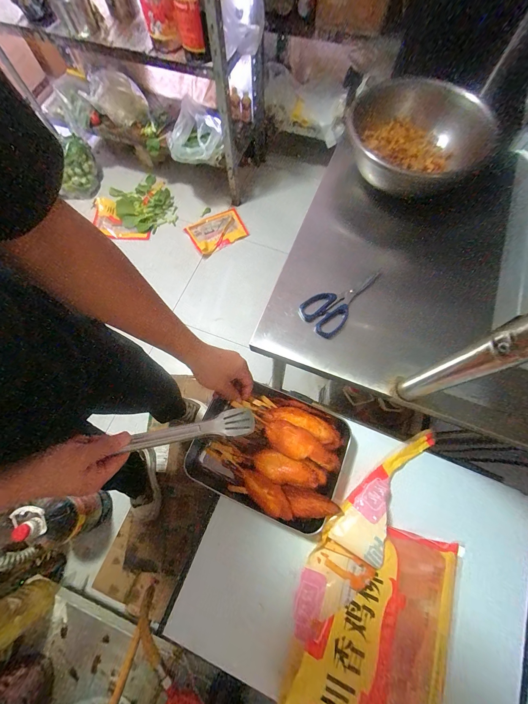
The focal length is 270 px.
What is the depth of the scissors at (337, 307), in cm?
54.0
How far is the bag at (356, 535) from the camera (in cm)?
45.4
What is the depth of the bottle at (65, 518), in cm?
93.6
